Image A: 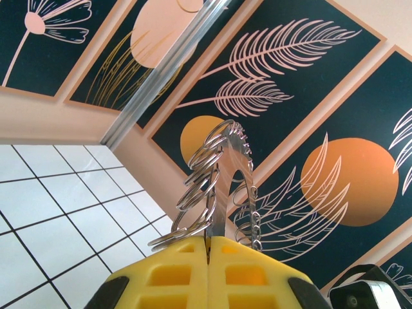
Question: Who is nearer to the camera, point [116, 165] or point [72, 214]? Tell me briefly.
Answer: That would be point [72, 214].

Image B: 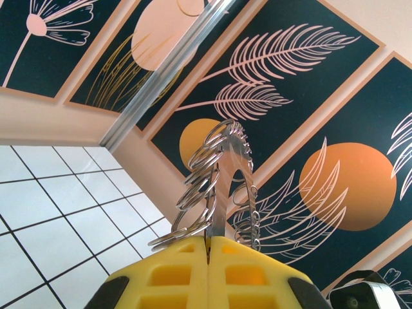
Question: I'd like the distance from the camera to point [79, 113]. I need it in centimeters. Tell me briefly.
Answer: Roughly 67.6 centimetres from the viewpoint.

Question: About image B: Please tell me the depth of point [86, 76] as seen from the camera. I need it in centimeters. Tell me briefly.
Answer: I'd estimate 60.2 centimetres.

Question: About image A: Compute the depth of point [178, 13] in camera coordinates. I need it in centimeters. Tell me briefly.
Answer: 67.8 centimetres or so.

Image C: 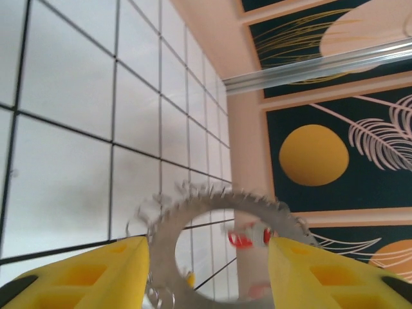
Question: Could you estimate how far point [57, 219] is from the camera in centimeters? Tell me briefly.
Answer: The camera is 19.8 centimetres from point [57, 219].

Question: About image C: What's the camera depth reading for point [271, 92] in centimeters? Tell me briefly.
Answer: The camera is 79.6 centimetres from point [271, 92].

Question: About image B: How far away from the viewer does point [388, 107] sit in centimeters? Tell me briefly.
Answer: Close to 62.3 centimetres.

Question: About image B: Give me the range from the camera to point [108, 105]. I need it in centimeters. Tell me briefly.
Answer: 74.1 centimetres from the camera.

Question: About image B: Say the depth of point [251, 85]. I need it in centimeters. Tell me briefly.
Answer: Somewhere near 73.0 centimetres.

